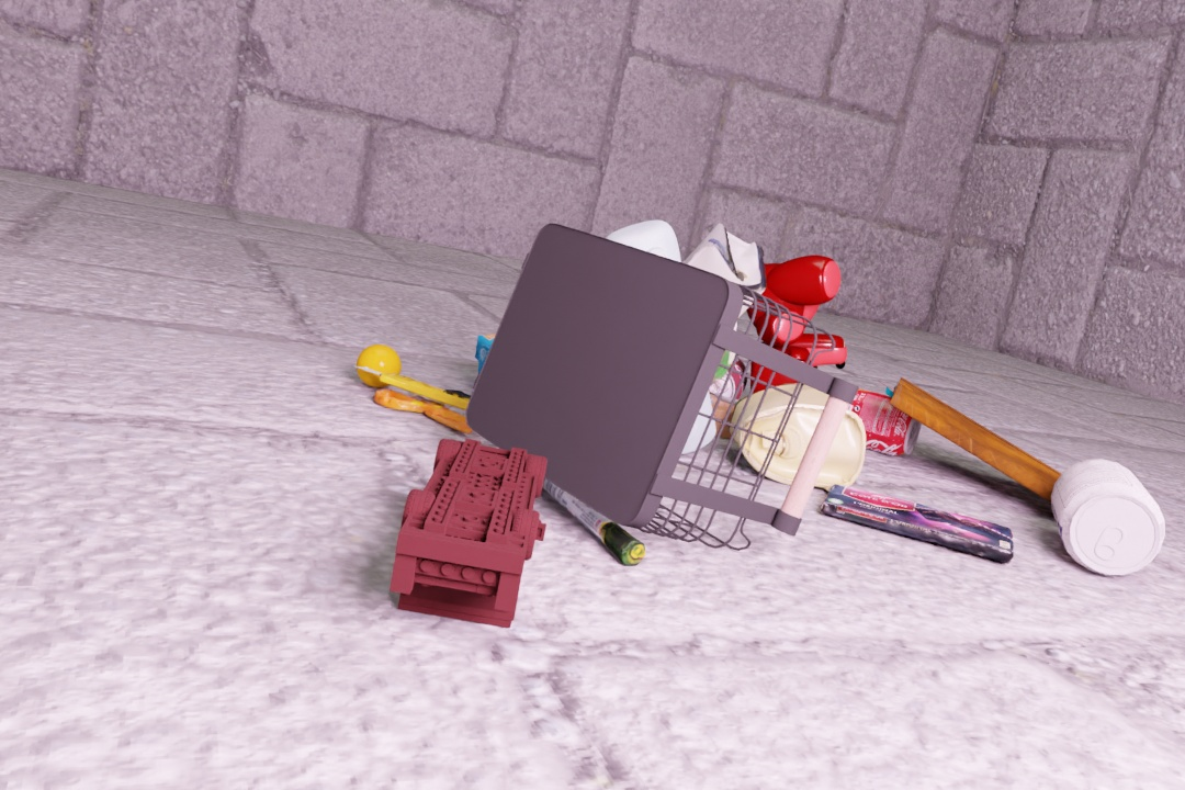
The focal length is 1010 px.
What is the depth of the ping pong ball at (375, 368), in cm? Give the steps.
Opposite edges: (355, 366), (401, 366)
Real size parallel to the image plane ≈ 4.2 cm
Size in pixels = 401 - 355 = 46 px
Depth = focal length × real size / size in pixels = 1010 × 4.2 / 46 = 92.2 cm
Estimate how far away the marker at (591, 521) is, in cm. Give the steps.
Opposite edges: (543, 486), (641, 560)
Real size parallel to the image plane ≈ 8.1 cm
Size in pixels = √((641 - 543)² + (560 - 486)²) = 123 px
Depth = focal length × real size / size in pixels = 1010 × 8.1 / 123 = 66.5 cm
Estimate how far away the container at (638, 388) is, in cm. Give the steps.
Opposite edges: (494, 333), (843, 452)
Real size parallel to the image plane ≈ 25.8 cm
Size in pixels = √((843 - 494)² + (452 - 333)²) = 369 px
Depth = focal length × real size / size in pixels = 1010 × 25.8 / 369 = 70.6 cm
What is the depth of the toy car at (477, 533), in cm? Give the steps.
Opposite edges: (488, 445), (453, 619)
Real size parallel to the image plane ≈ 9.1 cm
Size in pixels = √((488 - 453)² + (619 - 445)²) = 177 px
Depth = focal length × real size / size in pixels = 1010 × 9.1 / 177 = 51.9 cm
